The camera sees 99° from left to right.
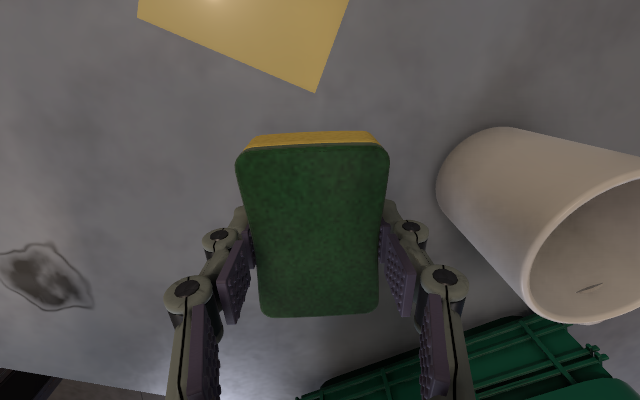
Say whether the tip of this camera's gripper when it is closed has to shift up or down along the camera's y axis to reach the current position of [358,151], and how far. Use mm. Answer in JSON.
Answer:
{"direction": "up", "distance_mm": 37}

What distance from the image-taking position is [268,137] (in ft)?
0.420

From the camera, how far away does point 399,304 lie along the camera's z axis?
0.105 meters

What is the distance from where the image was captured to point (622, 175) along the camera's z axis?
100mm

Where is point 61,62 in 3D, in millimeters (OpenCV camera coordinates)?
(-150, -80, 158)

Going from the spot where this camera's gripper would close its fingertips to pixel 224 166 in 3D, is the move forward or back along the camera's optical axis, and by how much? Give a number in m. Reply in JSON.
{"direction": "forward", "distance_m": 0.050}

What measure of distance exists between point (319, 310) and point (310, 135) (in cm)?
9.2

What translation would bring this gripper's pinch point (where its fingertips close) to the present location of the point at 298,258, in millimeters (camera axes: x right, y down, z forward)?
(-8, 11, -7)

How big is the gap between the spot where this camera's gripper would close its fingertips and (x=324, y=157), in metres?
0.045

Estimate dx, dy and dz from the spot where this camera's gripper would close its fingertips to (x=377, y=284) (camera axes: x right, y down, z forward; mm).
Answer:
(32, 26, 2)

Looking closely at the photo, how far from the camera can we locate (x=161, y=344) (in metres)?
0.260

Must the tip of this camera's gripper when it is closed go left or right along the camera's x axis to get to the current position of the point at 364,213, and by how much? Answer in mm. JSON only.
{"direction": "right", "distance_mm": 22}

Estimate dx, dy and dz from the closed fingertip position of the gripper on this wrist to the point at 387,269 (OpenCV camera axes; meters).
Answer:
(0.031, 0.012, -0.021)

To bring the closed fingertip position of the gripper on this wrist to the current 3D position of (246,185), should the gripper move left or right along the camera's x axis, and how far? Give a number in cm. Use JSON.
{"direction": "left", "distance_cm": 2.9}

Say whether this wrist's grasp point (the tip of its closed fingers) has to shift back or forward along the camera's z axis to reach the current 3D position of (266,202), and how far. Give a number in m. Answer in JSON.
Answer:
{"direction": "back", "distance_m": 0.021}

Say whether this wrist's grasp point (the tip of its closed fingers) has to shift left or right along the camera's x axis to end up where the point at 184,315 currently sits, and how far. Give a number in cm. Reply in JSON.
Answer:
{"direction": "left", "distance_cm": 3.9}

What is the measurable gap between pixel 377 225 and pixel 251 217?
0.057 meters

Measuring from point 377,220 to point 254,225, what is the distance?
0.056 meters

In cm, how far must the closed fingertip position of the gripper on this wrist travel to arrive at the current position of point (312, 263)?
1.5

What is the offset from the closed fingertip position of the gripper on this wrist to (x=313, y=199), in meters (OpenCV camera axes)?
(-0.001, -0.018, -0.021)
